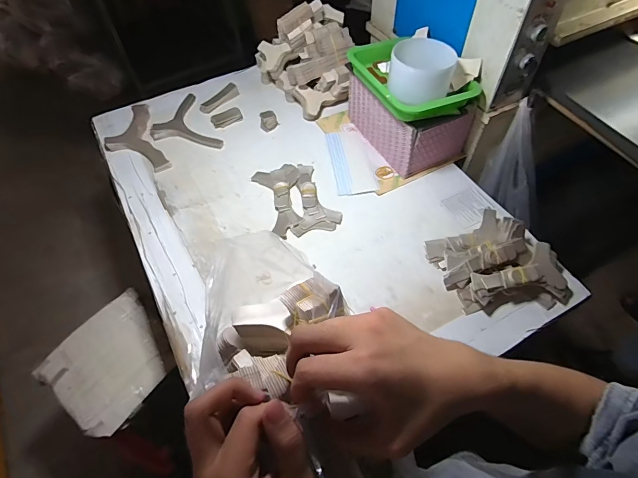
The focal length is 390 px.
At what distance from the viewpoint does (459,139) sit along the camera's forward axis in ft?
2.90

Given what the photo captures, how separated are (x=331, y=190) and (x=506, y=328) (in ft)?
1.49

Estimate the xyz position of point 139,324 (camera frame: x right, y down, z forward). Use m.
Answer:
(-0.465, 0.222, 1.005)

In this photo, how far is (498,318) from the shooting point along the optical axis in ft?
2.31

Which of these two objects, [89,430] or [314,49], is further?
[314,49]

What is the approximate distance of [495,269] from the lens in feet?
2.40

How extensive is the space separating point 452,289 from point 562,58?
0.53 metres

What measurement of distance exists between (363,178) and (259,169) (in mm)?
251

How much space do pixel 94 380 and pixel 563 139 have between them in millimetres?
1668

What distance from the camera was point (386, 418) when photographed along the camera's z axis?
0.26 m

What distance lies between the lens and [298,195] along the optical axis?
875 millimetres

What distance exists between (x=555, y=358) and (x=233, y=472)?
153.3cm

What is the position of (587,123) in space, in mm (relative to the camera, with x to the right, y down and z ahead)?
(533, -229, 769)

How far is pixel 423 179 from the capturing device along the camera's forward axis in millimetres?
905

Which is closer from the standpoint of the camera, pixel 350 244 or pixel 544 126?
pixel 350 244

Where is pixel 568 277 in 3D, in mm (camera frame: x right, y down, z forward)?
(476, 74, 738)

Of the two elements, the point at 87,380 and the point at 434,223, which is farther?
the point at 87,380

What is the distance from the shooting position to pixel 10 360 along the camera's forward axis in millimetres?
1479

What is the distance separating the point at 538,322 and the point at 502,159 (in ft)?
1.30

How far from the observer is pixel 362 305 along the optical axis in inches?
28.08

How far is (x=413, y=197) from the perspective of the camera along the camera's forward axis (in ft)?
2.85

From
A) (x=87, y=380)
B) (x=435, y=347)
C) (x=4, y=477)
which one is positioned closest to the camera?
(x=435, y=347)

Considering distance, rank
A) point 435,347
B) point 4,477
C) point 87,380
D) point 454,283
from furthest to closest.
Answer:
1. point 4,477
2. point 87,380
3. point 454,283
4. point 435,347
